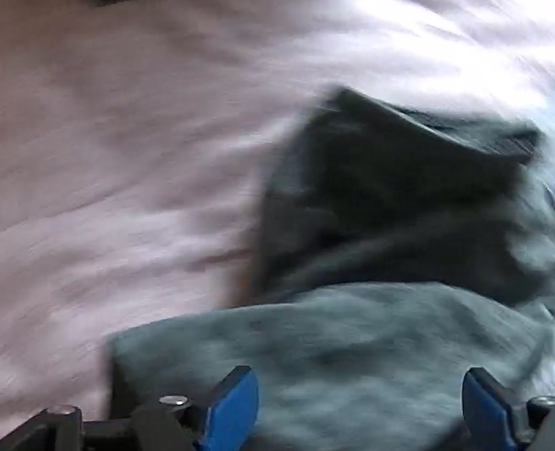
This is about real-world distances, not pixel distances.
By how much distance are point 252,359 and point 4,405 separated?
0.465 ft

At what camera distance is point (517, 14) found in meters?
0.389

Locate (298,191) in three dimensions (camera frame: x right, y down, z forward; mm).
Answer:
(11, -17, 265)

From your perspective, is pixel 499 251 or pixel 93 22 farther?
pixel 93 22

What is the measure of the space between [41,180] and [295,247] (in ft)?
0.566

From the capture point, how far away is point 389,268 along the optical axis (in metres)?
0.240

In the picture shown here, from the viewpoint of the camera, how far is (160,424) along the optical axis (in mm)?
92

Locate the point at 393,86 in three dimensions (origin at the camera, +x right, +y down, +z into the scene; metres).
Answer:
(0.075, -0.094, 0.332)

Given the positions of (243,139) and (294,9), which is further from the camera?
(294,9)

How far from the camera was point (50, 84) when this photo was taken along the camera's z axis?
35.2 cm

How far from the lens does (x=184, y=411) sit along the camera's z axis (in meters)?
0.107

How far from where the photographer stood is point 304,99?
329mm

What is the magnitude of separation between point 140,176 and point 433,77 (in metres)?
0.204

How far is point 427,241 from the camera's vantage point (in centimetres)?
24.3

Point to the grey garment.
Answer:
(372, 310)

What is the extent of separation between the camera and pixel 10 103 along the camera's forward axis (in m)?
0.341

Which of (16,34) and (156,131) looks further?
(16,34)

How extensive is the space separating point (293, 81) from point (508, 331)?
0.218 meters
